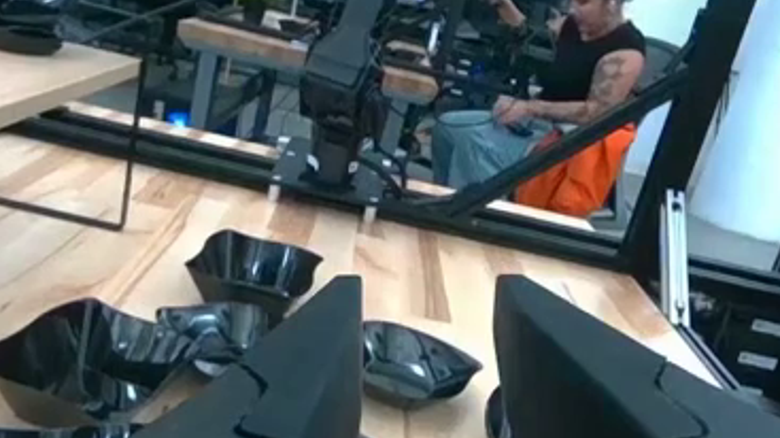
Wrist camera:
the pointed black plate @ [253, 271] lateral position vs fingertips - 10 centimetres to the left
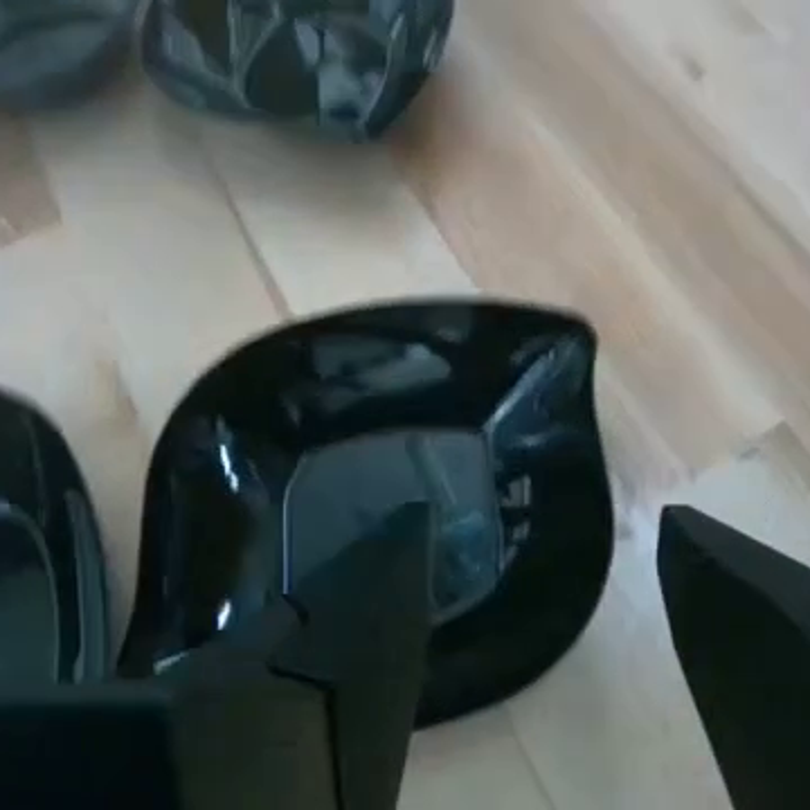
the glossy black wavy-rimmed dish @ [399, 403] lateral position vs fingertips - 3 centimetres to the left
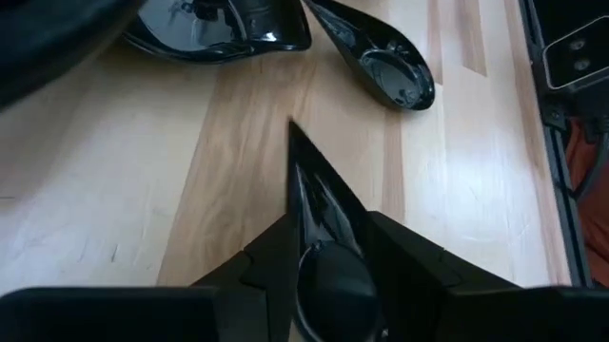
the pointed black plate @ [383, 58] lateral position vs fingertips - 3 centimetres to the right
